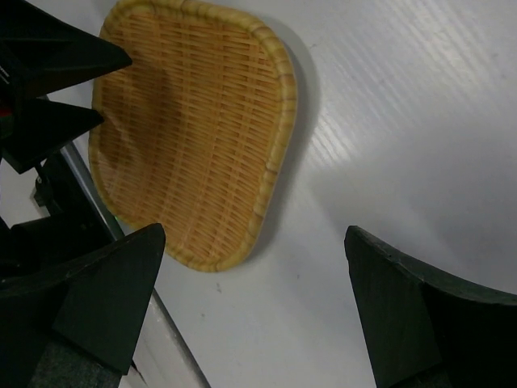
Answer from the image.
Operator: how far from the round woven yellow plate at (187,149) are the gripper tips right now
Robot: ~12.3 cm
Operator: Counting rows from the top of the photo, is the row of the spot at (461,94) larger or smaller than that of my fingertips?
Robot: smaller
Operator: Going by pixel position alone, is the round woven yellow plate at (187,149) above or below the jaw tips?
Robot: above
